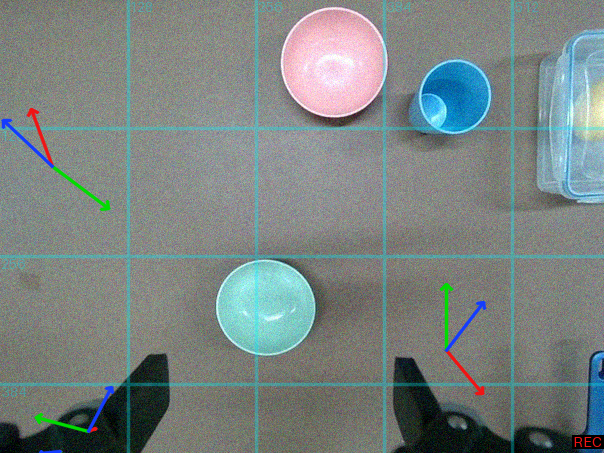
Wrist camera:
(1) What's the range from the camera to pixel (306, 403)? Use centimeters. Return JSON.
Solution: {"answer_cm": 59.3}
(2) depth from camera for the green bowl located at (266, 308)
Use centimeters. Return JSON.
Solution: {"answer_cm": 57.1}
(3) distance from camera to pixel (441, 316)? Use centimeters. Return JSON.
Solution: {"answer_cm": 57.2}
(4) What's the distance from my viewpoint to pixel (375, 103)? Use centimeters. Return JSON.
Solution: {"answer_cm": 54.0}
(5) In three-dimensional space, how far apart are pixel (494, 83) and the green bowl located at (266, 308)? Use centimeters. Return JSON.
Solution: {"answer_cm": 46.1}
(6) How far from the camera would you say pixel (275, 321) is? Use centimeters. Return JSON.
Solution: {"answer_cm": 56.9}
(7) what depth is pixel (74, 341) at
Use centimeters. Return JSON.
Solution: {"answer_cm": 58.9}
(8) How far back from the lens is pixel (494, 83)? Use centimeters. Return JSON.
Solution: {"answer_cm": 53.3}
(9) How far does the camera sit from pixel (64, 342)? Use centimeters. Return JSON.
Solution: {"answer_cm": 58.9}
